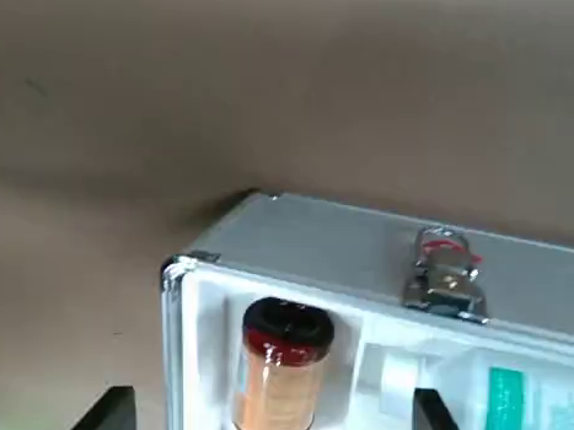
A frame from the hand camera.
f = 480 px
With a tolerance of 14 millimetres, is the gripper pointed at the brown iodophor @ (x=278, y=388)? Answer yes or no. No
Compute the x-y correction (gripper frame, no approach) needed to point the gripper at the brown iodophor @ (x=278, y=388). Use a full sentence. In the end effector's frame, pointing the fingers straight at the brown iodophor @ (x=278, y=388) calls for a shift of 0.004 metres left and 0.026 metres down.
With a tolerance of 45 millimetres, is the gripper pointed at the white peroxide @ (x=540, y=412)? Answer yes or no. No
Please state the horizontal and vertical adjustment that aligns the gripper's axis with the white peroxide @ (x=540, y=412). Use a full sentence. To center the white peroxide @ (x=540, y=412) on the tool axis, the gripper moves 0.105 metres right and 0.024 metres down.
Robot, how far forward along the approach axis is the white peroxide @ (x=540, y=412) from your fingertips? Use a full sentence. The approach-axis offset between the TCP and the white peroxide @ (x=540, y=412) is 0.036 metres.
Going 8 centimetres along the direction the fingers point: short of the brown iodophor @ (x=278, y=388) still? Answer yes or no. No
